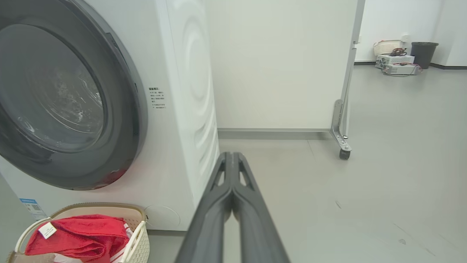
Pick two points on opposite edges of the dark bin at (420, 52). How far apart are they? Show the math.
Physical size ≈ 24.0 cm
Endpoints: (411, 48), (432, 57)
Size in the image = sqrt((432 - 411)^2 + (57 - 48)^2) = 23 px
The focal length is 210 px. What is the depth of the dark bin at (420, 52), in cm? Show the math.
Depth = focal length * physical size / size in the image = 210 * 24.0 / 23 = 219.1 cm
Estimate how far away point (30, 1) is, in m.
0.341
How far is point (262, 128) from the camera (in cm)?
110.9
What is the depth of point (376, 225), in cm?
64.0
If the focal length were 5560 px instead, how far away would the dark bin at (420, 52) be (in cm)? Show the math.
Depth = focal length * physical size / size in the image = 5560 * 24.0 / 23 = 5801.7 cm
